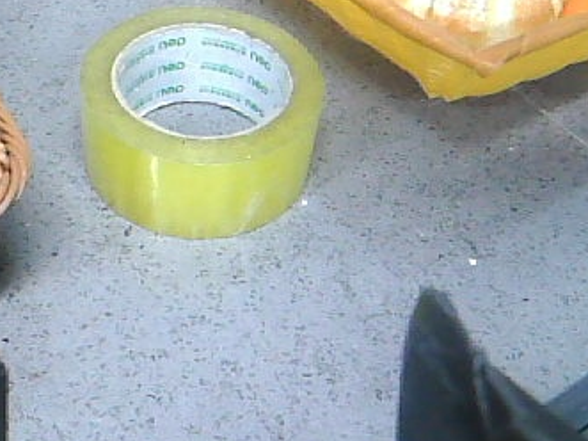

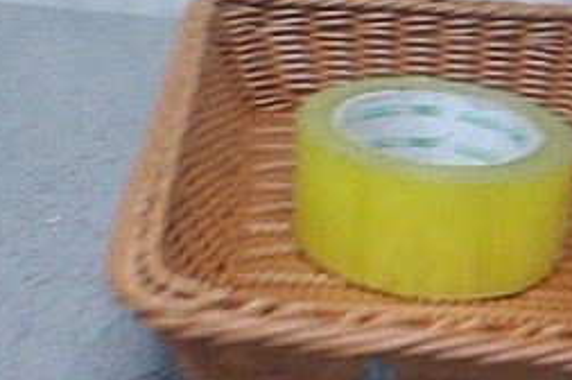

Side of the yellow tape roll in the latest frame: right.
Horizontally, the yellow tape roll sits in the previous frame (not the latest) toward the left.
